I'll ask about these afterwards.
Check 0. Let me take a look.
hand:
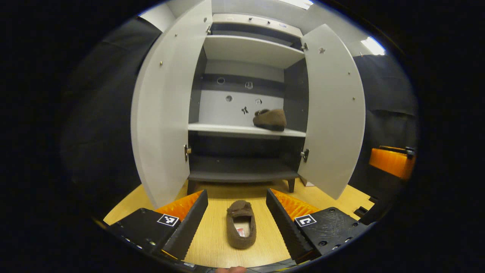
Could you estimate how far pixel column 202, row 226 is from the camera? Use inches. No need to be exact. 10
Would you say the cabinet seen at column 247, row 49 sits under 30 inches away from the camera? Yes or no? yes
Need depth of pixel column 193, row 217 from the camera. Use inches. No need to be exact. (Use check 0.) 3
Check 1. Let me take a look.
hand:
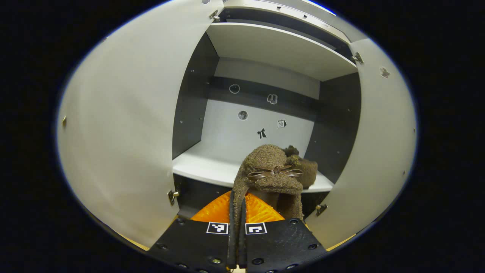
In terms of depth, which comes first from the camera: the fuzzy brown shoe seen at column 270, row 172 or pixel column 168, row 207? fuzzy brown shoe seen at column 270, row 172
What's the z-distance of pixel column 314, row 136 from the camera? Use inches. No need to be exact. 19
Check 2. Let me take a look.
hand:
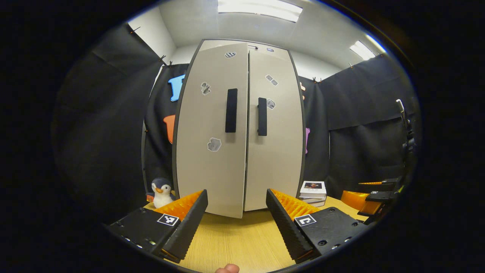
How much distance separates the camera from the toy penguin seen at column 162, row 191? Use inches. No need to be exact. 18
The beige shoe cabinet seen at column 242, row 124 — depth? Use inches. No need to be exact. 15
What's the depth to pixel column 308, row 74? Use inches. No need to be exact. 45
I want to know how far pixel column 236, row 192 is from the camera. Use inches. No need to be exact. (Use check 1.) 5
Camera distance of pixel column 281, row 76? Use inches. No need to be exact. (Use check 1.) 17
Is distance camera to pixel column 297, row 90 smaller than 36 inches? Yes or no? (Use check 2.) yes
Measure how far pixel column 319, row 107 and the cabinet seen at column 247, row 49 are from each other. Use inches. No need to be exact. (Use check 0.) 19
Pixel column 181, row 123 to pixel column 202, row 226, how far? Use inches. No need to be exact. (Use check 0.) 15
